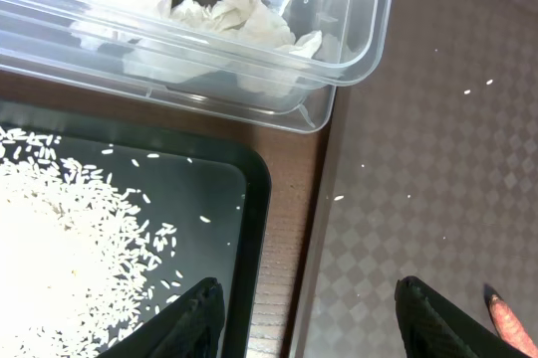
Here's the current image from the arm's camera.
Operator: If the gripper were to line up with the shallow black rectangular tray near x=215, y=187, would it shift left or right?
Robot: Easy: left.
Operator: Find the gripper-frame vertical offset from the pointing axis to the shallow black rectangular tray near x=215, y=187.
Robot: Move 1.1 in down.
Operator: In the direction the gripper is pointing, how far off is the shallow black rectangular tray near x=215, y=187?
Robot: Close to 4.8 in.
